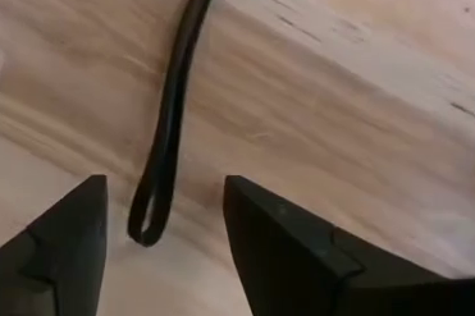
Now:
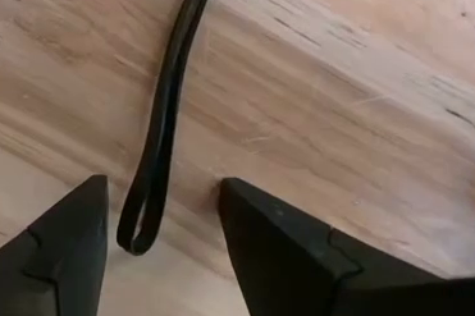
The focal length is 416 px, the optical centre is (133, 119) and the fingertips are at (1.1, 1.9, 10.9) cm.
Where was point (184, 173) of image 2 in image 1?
[191, 168]
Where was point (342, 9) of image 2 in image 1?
[344, 7]
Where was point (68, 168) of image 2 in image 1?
[80, 163]
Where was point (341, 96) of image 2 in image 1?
[344, 91]
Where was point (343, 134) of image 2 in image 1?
[348, 129]
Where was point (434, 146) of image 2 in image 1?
[439, 140]
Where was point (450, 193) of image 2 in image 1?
[455, 187]
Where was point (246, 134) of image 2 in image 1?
[251, 130]
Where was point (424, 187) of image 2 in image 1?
[430, 181]
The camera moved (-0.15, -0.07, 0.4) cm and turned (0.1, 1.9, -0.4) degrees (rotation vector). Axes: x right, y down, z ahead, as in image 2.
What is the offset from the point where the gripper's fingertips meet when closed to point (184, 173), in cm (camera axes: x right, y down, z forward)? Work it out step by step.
In image 1: (191, 168)
Lens distortion: small
With the camera's turn undone = (191, 168) rotated by (-0.1, -1.9, 0.4) degrees = (177, 169)
Shift in x = 177 - 184 = -7 px, too small to triangulate
Depth ≈ 10.9 cm
Right of the camera = (x - centre x) × depth / focal length = (184 - 133) × 10.9 / 416 = 1.3 cm
Down from the camera = (y - centre y) × depth / focal length = (173 - 119) × 10.9 / 416 = 1.4 cm
Offset = (right, down, depth) - fingertips = (1.3, 1.4, 10.9) - (1.1, 1.9, 10.9) = (0.2, -0.5, 0.0) cm
Is that point where the fingertips would close? yes
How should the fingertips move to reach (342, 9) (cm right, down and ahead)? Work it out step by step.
In image 1: (344, 7)
Lens distortion: small
With the camera's turn undone = (344, 7) rotated by (-0.1, -1.9, 0.4) degrees = (328, 11)
Shift in x = 328 - 342 = -14 px
Pixels from centre = 328 - 133 = 195 px
Depth = (focal length × move right - pixels from centre × move ahead) / shift = (416 × (-0.15) - 195 × 0.4) / (-14) = (-62.4 - 78) / (-14) = -140.4 / (-14) = 10.0 cm
Right of the camera = (x - centre x) × depth / focal length = (342 - 133) × 10.0 / 416 = 5.0 cm
Down from the camera = (y - centre y) × depth / focal length = (9 - 119) × 10.0 / 416 = -2.6 cm
Offset = (right, down, depth) - fingertips = (5.0, -2.6, 10.0) - (1.1, 1.9, 10.9) = (3.9, -4.5, -0.9) cm
Is that point where the fingertips would close? no
